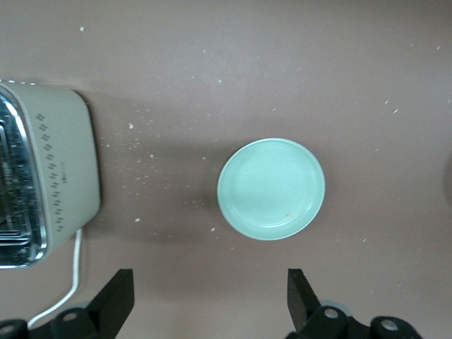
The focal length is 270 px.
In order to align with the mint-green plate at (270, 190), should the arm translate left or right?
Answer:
Right.
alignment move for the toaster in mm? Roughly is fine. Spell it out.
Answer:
Two hundred thirty millimetres to the left, then forty millimetres up.
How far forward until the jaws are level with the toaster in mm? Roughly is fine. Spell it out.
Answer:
Two hundred four millimetres.
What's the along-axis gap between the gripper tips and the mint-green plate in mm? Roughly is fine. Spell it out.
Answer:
Three hundred sixty-six millimetres.
